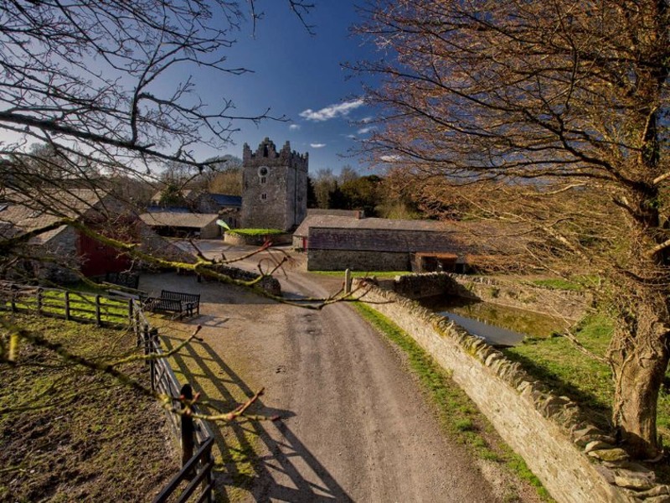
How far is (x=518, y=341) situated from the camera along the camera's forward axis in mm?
14234

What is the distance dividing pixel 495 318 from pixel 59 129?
61.0 feet

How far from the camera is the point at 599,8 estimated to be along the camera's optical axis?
352 cm

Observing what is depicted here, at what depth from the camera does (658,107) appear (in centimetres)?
437

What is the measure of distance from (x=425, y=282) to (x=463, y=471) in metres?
16.0

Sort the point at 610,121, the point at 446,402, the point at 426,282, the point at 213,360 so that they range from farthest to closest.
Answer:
the point at 426,282 > the point at 213,360 > the point at 446,402 > the point at 610,121

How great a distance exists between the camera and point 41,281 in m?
3.60

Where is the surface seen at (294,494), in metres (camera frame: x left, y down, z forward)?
(0.63, 3.78, 5.42)

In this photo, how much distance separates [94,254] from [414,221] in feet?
73.9

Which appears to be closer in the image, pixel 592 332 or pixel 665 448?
pixel 665 448

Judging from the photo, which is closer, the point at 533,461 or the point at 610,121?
the point at 610,121

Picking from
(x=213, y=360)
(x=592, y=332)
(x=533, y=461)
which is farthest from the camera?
(x=592, y=332)

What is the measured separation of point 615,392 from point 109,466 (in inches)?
337

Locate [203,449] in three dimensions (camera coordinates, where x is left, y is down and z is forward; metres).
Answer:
(1.79, 2.69, 4.73)

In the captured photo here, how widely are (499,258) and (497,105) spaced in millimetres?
3188

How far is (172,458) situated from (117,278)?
14121 mm

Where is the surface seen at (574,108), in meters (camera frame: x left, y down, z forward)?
(-3.15, -1.88, 4.57)

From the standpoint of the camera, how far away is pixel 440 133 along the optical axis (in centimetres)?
488

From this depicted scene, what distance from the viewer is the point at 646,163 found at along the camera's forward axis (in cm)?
470

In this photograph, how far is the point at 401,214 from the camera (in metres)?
39.2

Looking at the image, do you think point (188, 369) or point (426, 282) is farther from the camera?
point (426, 282)

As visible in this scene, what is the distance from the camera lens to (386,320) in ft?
47.0

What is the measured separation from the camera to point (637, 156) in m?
4.84
